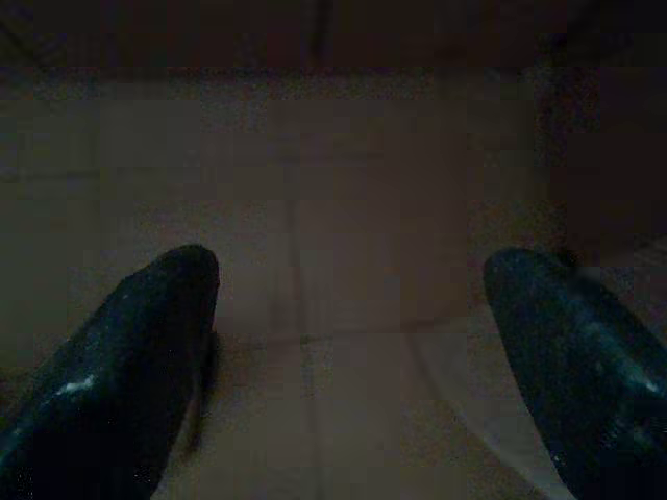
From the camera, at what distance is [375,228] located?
0.77 metres

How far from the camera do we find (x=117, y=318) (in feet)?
0.21

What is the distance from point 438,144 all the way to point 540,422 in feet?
2.57

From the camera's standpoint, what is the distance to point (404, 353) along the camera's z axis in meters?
0.73

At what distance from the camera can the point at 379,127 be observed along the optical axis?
79.7cm

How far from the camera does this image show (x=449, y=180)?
0.80 metres

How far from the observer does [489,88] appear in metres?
0.78

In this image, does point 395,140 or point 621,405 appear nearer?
point 621,405

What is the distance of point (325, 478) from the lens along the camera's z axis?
662 mm

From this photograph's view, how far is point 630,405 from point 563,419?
1.5cm

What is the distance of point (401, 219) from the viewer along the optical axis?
783 millimetres

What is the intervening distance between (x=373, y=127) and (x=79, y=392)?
786 millimetres

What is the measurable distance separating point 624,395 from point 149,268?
0.08m

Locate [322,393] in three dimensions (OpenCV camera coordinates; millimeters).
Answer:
(-18, 240, 682)

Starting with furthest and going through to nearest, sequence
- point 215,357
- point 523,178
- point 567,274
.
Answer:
point 523,178 → point 215,357 → point 567,274

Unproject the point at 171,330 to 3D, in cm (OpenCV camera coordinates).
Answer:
(-2.7, 1.4, 7.0)

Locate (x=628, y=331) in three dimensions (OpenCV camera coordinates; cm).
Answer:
(4.3, 1.3, 6.1)

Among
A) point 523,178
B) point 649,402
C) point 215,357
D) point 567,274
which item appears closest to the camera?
point 649,402

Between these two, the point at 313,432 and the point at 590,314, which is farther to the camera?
the point at 313,432

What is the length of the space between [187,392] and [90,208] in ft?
2.16

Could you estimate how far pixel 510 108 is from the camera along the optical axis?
824 mm
